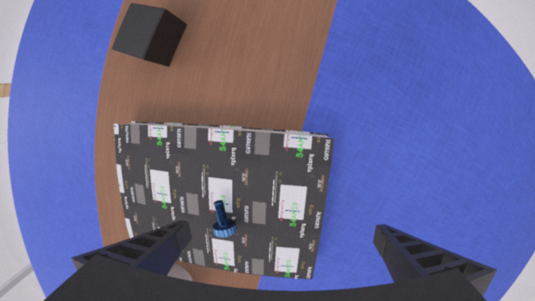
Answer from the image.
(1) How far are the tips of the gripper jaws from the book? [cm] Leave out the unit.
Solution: 7.2
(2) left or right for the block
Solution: left
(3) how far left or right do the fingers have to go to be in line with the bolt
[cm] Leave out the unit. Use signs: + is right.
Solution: -4.7
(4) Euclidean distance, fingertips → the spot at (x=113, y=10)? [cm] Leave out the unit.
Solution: 29.1
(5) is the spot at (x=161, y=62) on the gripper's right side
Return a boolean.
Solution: False
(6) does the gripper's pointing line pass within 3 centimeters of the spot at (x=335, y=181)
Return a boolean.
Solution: False
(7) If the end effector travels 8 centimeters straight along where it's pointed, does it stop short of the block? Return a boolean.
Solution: False
